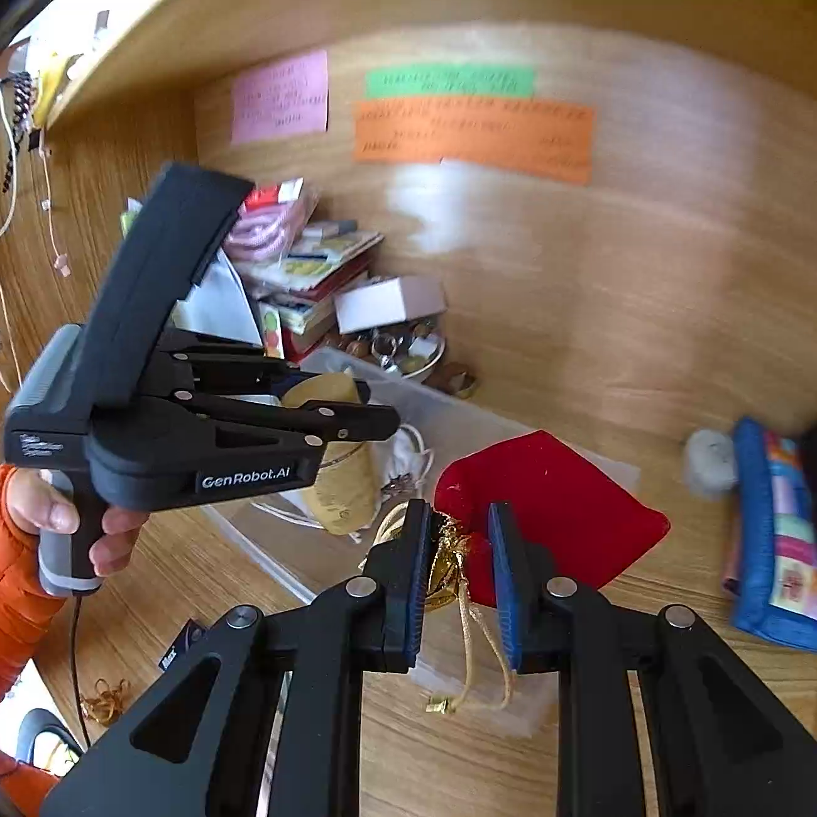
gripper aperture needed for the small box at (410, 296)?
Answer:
3.5 cm
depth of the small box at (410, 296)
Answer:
29.8 cm
